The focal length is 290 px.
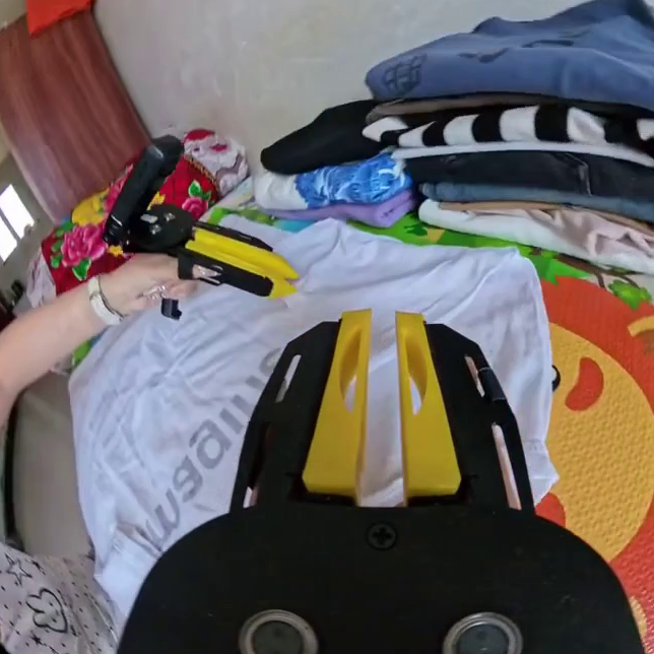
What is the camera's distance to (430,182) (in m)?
0.51

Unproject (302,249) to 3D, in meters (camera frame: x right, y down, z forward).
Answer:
(-0.061, -0.180, 0.655)

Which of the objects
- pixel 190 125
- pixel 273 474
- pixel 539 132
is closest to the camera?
pixel 273 474

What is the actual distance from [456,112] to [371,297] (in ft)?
1.20

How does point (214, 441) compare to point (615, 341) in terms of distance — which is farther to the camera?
point (214, 441)

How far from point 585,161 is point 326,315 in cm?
46.0

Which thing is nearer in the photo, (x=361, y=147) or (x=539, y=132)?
(x=539, y=132)

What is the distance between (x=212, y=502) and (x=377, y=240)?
0.53 m

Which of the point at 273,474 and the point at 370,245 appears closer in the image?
the point at 273,474

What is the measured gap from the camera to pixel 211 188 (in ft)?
4.43

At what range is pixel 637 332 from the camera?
0.22 m

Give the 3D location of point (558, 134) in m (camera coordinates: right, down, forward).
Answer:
(0.290, -0.257, 0.236)

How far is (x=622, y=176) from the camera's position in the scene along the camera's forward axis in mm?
202

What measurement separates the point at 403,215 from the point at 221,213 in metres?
0.90

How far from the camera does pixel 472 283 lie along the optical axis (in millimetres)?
388

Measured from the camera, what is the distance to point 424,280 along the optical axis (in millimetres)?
427

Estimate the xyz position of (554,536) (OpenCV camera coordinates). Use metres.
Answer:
(0.043, 0.044, 0.036)

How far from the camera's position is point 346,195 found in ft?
1.90

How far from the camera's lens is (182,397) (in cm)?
50.8

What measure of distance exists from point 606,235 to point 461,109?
318 millimetres

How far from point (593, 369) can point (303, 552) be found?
1.208ft

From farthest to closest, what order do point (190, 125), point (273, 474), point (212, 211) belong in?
point (190, 125) → point (212, 211) → point (273, 474)

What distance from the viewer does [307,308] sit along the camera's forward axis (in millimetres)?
509
